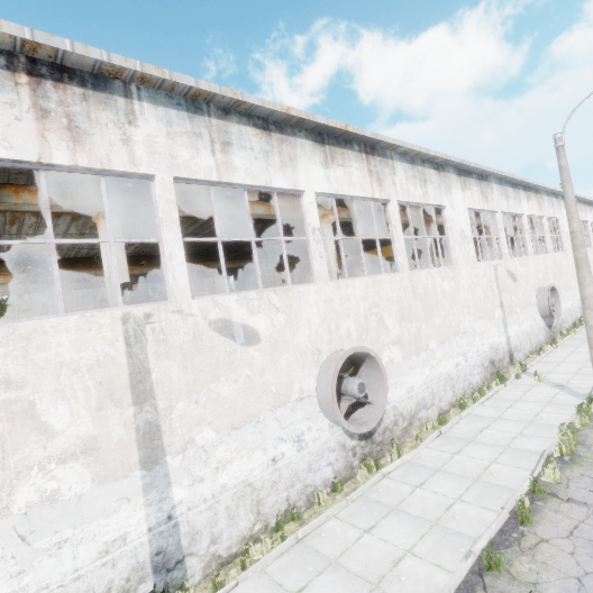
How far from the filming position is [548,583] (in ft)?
18.3

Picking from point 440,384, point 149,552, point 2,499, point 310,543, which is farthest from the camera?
point 440,384

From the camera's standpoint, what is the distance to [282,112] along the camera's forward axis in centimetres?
925

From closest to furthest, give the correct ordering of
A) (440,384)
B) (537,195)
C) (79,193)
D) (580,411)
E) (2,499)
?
(2,499) → (79,193) → (580,411) → (440,384) → (537,195)

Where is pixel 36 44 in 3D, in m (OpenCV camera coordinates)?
(-4.29, -4.18, 6.01)

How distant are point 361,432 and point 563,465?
4837 millimetres

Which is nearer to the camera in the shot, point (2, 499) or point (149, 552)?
point (2, 499)

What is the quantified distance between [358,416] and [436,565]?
4.06 m

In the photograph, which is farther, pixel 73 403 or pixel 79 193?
pixel 79 193

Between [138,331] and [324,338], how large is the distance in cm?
474

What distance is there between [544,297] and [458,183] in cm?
982

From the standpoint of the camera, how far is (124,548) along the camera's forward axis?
6.32 metres

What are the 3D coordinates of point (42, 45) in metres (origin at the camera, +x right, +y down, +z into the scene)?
(-4.22, -4.19, 6.05)

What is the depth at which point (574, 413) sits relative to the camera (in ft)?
36.0

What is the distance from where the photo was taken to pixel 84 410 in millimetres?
6185

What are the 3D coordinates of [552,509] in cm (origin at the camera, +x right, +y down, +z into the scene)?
(518, 430, 719)

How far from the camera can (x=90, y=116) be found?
674 centimetres

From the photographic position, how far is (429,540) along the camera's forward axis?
6985mm

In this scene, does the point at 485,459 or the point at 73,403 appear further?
the point at 485,459

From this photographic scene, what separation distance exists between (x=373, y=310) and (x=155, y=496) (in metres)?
7.45

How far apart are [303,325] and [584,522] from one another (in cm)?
685

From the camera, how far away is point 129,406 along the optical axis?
6616mm

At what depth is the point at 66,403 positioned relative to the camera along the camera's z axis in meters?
6.04
